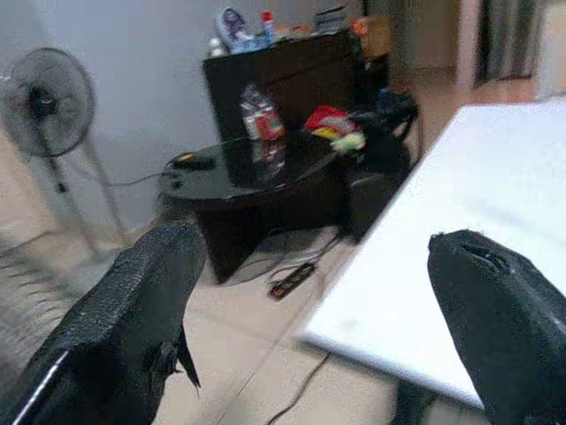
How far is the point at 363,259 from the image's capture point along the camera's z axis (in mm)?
347

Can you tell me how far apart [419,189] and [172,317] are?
434mm

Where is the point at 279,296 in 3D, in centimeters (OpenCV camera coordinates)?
(-3.2, 28.7, 124.1)

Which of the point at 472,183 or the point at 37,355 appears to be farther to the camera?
the point at 472,183

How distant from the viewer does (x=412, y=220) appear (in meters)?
0.397

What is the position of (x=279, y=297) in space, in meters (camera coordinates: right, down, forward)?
(-0.032, 0.289, 1.238)

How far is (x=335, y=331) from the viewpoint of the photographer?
272mm

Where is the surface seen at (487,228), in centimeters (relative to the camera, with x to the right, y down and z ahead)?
(20.0, 1.6, 36.1)

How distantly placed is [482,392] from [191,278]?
7.1 cm

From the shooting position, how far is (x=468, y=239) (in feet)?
0.274

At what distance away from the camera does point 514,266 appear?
0.071 metres

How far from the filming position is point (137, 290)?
65mm

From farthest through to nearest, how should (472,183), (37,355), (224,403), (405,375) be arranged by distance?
(224,403) > (472,183) > (405,375) > (37,355)

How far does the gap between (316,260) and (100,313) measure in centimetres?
132.6

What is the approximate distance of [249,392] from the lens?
0.931m

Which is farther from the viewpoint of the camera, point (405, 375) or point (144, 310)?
point (405, 375)

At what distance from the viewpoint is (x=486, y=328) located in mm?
74

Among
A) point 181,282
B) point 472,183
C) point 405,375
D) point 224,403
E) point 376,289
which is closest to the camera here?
point 181,282

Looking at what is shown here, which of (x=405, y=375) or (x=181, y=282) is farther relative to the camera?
(x=405, y=375)

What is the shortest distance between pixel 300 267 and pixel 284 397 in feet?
1.698

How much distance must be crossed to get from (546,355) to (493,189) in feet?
1.394

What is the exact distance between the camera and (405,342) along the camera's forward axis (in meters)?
0.254

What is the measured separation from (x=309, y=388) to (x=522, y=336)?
0.951 meters
